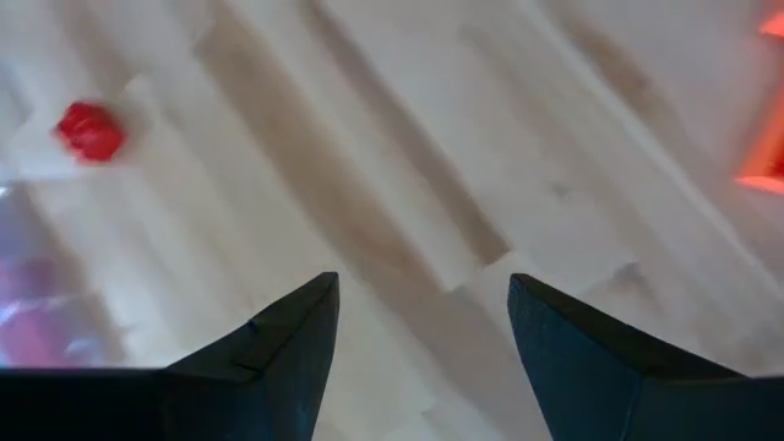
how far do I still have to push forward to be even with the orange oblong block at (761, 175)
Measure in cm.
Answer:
approx. 8.7 centimeters
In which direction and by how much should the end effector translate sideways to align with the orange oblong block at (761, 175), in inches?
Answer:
right by 6.4 inches
